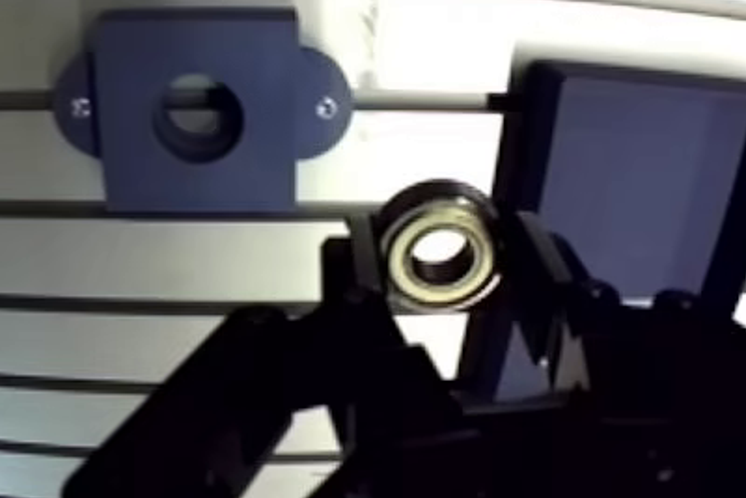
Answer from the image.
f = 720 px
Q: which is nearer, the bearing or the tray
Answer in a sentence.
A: It looks like the bearing is nearer.
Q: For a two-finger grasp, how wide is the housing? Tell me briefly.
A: Probably around 7.8 cm.
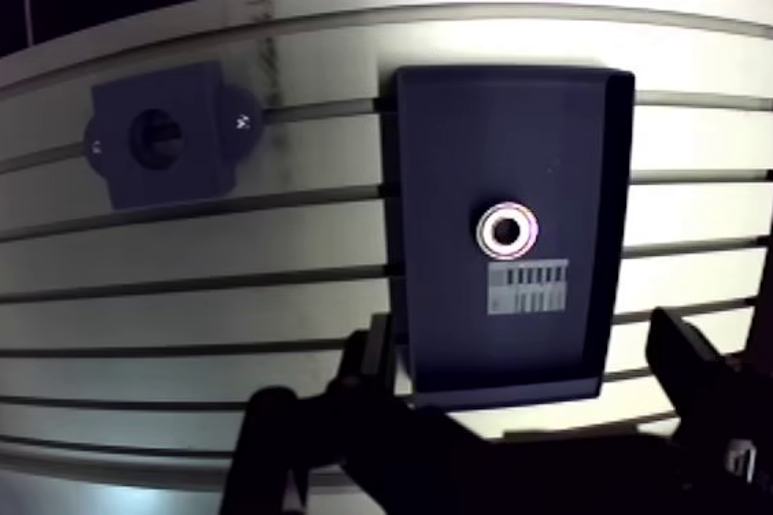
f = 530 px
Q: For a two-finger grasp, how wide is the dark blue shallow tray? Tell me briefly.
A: Probably around 13.9 cm.
